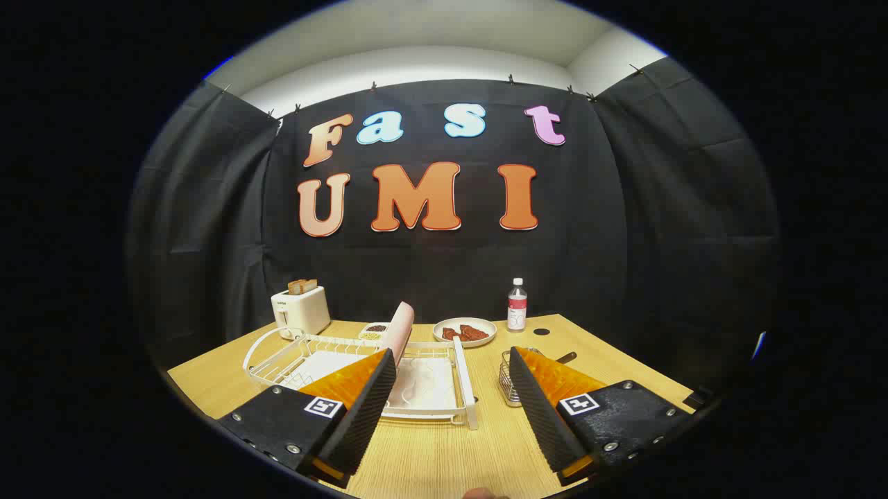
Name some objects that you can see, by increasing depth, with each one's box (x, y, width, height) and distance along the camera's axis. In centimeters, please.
metal wire basket: [499, 348, 43, 60], 30.5 cm
white wire dish rack: [242, 327, 236, 103], 40.0 cm
white toaster: [271, 286, 60, 54], 57.4 cm
bread slice: [288, 279, 30, 16], 59.2 cm
clear plastic bottle: [507, 278, 20, 55], 67.3 cm
white plate: [433, 317, 64, 31], 71.5 cm
pink letter: [524, 105, 41, 41], 79.5 cm
blue letter: [444, 103, 42, 34], 80.3 cm
orange letter: [304, 114, 49, 54], 80.6 cm
blue letter: [357, 111, 47, 34], 80.7 cm
orange letter: [371, 162, 90, 69], 82.8 cm
orange letter: [498, 164, 40, 66], 84.3 cm
orange letter: [297, 173, 53, 64], 84.8 cm

